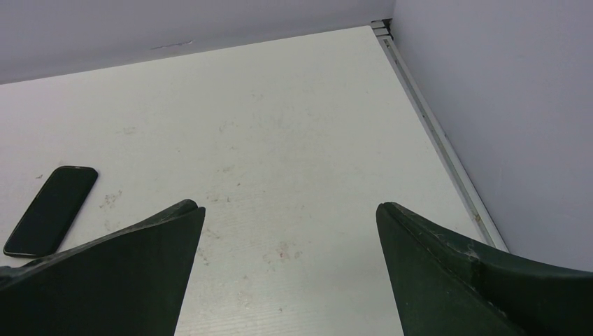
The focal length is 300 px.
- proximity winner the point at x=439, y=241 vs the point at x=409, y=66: the point at x=439, y=241
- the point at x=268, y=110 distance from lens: 21.7 inches
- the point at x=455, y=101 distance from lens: 19.2 inches
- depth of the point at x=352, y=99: 21.6 inches
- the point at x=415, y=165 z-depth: 18.1 inches
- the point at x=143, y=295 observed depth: 3.6 inches
